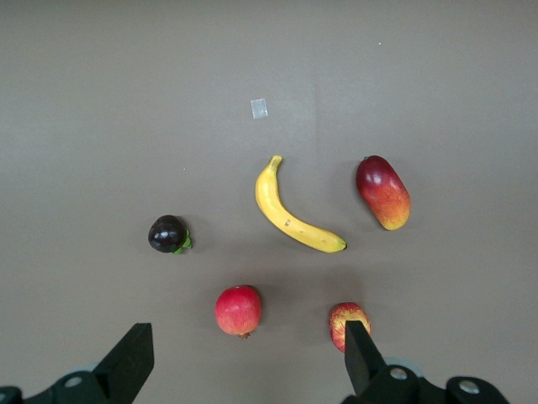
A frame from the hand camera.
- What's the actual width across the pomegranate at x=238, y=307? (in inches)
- 3.0 inches.
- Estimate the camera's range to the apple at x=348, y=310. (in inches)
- 20.8 inches.
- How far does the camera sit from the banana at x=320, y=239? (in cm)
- 51.8 centimetres.
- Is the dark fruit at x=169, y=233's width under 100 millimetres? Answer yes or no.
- Yes.
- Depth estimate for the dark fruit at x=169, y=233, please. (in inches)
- 20.5 inches.
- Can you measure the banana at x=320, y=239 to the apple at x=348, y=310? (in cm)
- 12.7 centimetres.
